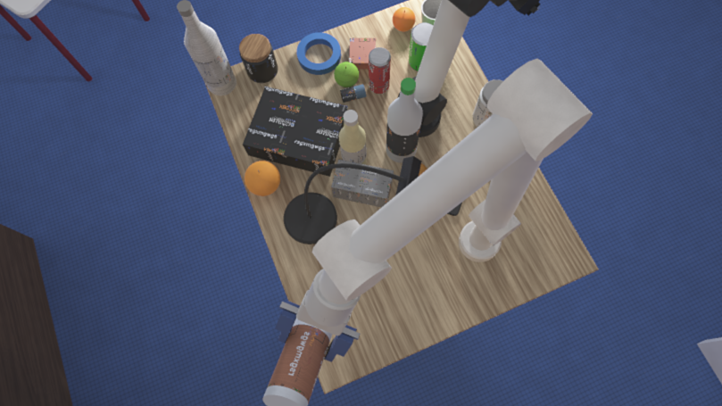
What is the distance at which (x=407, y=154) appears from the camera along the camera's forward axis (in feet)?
4.26

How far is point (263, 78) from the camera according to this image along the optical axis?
1399mm

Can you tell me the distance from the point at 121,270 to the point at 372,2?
1590mm

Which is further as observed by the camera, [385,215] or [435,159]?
[435,159]

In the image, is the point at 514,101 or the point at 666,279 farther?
the point at 666,279

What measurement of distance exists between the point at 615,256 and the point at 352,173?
1.33 m

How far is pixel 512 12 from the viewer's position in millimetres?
2469

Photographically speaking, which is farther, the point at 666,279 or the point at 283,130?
the point at 666,279

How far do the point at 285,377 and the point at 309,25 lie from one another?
6.443 feet

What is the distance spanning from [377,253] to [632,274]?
1.75 metres

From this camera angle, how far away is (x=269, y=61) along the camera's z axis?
1353 millimetres

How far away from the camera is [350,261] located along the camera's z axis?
0.67 m

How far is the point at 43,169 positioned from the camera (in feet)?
7.43

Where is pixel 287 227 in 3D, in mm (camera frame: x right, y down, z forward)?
(-171, 56, 1273)

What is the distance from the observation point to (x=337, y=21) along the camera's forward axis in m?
2.47

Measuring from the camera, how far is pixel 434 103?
1.24m

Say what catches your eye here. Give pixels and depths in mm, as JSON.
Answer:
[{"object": "bottle", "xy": [352, 139], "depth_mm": 1183}, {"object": "can", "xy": [379, 70], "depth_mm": 1295}, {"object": "battery", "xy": [352, 93], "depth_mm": 1372}]

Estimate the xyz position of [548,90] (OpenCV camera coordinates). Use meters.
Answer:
(0.184, -0.111, 0.533)
